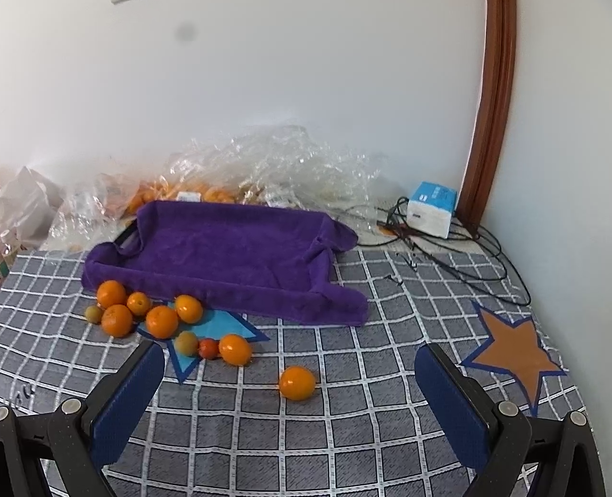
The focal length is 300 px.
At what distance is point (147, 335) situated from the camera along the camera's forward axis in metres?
0.299

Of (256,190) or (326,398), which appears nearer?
(326,398)

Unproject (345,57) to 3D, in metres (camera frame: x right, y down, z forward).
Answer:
(0.085, -0.387, 0.502)

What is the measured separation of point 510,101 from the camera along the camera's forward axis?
1.556 ft

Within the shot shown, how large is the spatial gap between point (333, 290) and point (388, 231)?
0.250 meters

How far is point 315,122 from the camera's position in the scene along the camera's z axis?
0.576 metres

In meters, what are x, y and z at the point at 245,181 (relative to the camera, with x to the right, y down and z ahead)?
(-0.119, -0.134, 0.569)

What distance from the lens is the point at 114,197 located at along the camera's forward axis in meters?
0.475

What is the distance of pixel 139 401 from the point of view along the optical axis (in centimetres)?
7.9

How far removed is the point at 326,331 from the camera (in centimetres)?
33.2

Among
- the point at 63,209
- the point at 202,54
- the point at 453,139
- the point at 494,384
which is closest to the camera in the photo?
the point at 494,384

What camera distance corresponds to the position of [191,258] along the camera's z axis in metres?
0.418

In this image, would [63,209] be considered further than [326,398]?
Yes

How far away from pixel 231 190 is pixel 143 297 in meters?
0.304

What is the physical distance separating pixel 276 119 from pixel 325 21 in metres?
0.238

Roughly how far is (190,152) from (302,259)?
321 mm

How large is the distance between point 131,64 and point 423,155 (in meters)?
0.688

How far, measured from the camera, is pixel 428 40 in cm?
47.4

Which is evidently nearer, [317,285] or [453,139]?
[317,285]

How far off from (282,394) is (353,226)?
0.341 meters

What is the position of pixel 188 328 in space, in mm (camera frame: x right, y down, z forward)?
(-138, 93, 319)

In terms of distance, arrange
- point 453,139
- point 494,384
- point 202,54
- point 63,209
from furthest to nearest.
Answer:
point 453,139 > point 202,54 > point 63,209 > point 494,384

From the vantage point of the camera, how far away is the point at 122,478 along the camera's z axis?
0.524 ft
